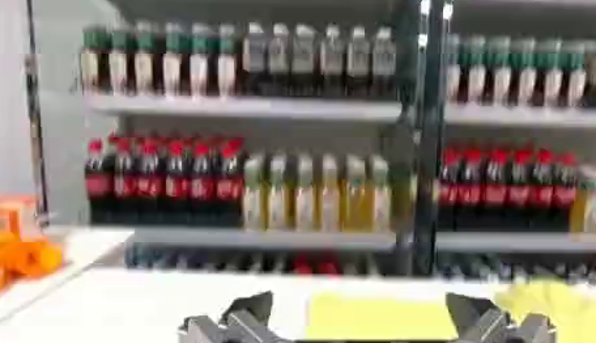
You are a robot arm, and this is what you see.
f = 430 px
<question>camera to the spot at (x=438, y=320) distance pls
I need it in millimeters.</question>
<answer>556 mm</answer>
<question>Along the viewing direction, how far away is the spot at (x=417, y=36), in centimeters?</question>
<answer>106.1 cm</answer>
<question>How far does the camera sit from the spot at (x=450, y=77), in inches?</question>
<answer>47.1 in</answer>
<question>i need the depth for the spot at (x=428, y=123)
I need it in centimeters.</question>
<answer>106.9 cm</answer>
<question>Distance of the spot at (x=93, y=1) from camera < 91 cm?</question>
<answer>No</answer>
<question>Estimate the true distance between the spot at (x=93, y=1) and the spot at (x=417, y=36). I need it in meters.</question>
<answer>1.175 m</answer>
